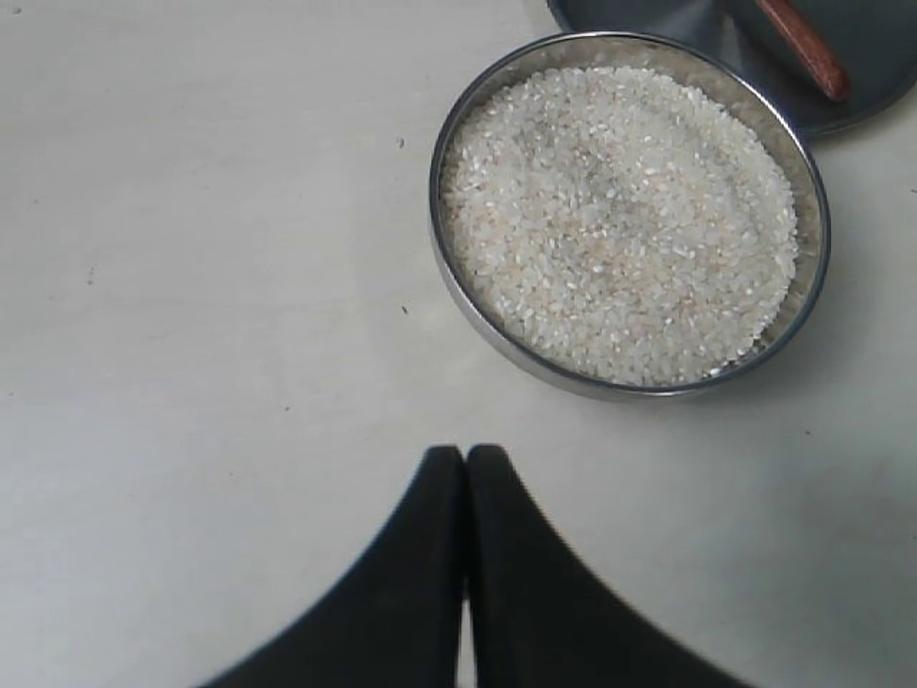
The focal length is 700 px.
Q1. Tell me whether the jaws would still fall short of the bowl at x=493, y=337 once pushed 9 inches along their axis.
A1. No

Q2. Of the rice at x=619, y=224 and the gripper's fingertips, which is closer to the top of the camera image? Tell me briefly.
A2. The rice at x=619, y=224 is closer to the top edge than the gripper's fingertips.

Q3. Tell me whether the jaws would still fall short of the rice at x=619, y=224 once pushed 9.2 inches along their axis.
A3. No

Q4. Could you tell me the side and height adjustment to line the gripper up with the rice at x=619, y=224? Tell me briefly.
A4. About 2.2 inches right and 0.6 inches up.

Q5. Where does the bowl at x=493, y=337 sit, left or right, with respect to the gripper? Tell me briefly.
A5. The answer is right.

